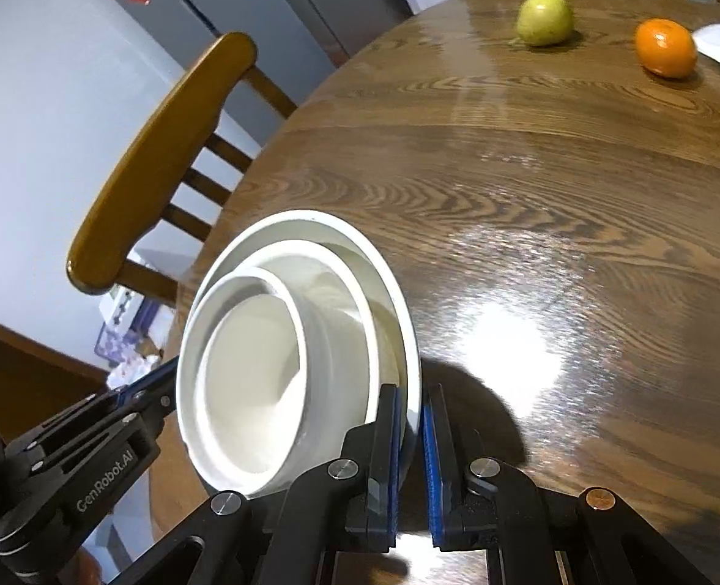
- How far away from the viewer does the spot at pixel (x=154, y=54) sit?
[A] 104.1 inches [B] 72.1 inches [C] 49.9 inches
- [C] 49.9 inches
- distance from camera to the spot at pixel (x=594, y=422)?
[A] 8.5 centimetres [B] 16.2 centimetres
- [B] 16.2 centimetres
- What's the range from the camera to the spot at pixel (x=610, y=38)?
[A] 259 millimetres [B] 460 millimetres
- [A] 259 millimetres
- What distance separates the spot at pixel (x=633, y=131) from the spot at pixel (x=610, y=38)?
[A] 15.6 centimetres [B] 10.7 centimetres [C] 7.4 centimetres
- [A] 15.6 centimetres
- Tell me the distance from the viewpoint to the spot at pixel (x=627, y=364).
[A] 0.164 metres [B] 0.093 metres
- [A] 0.164 metres
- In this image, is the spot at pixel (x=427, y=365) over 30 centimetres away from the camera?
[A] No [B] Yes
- [A] No
